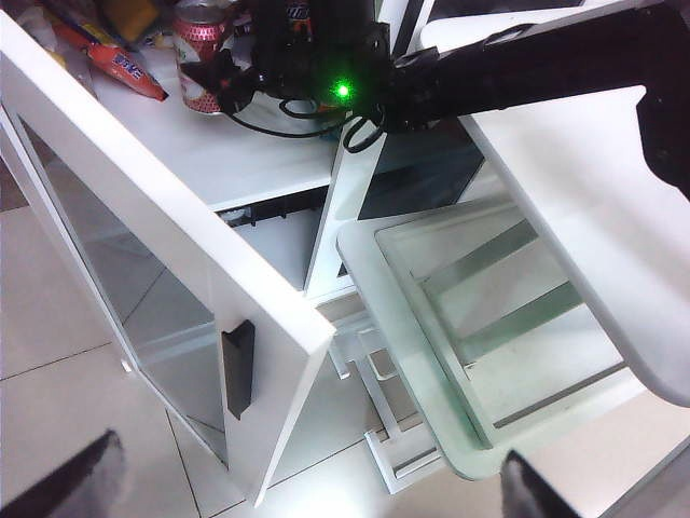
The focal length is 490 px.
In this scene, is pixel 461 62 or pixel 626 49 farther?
pixel 461 62

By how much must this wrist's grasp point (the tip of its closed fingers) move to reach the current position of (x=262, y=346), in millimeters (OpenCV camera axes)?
(-37, 6, 153)

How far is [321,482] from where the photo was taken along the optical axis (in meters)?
1.023

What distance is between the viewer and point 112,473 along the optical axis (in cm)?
9.2

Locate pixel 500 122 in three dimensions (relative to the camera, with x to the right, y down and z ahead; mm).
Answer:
(146, -137, 488)

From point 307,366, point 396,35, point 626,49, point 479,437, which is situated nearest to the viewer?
point 307,366

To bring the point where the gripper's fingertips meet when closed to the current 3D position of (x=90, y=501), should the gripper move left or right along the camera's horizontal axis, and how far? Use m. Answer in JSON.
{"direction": "left", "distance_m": 0.036}

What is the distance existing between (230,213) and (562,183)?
2.705 ft

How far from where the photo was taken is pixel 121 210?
0.961 ft

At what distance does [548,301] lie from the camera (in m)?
0.699

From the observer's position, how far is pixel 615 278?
41.2cm

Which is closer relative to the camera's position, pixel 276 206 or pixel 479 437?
pixel 479 437

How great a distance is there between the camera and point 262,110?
77.5 cm

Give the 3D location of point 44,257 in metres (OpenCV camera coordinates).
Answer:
(-0.713, -0.007, 1.135)

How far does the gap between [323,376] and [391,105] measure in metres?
0.804

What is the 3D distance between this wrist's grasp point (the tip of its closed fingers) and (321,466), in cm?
102.5

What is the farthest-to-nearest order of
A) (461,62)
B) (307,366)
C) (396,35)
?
1. (396,35)
2. (461,62)
3. (307,366)

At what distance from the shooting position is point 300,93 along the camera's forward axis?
1.653 ft

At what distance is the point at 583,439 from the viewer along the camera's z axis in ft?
3.949

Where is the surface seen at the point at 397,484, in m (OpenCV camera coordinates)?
(0.090, 0.469, 1.030)

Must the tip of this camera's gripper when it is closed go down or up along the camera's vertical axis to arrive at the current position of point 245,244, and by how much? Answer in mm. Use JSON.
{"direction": "up", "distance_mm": 45}

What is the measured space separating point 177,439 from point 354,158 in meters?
0.679

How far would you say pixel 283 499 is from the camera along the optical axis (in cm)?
99.7

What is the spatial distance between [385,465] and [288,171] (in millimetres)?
660

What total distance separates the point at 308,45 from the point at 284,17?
0.042m

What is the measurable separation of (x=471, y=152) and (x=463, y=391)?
42.1 centimetres
